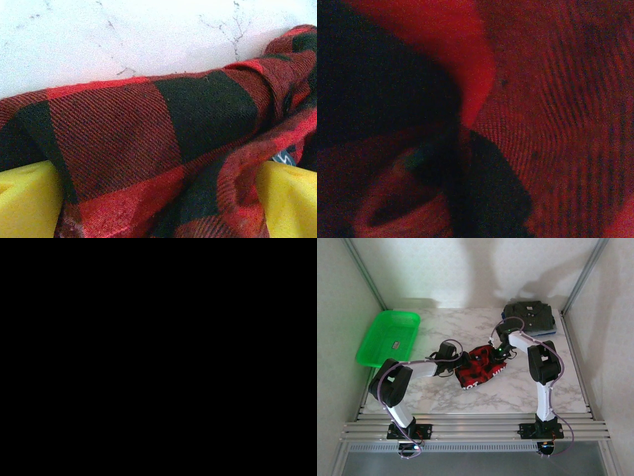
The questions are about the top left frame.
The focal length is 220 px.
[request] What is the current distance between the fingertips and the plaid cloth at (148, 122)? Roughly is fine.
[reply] around 3 centimeters
